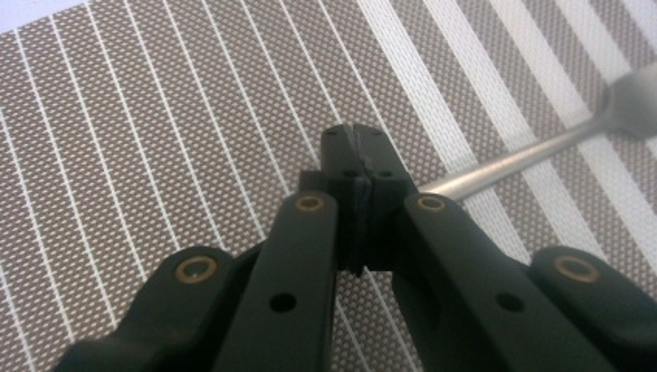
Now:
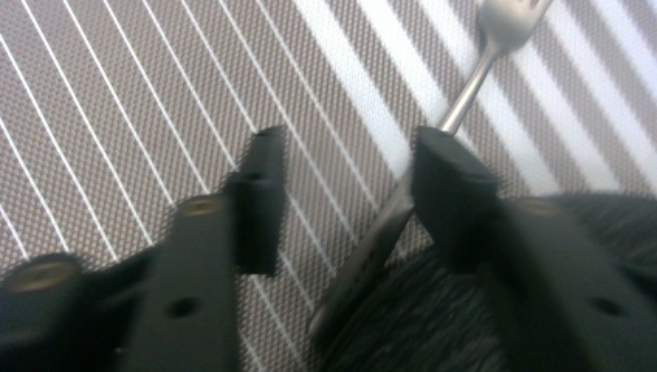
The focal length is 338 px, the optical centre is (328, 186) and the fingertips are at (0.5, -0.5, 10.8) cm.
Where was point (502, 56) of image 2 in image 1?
[626, 135]
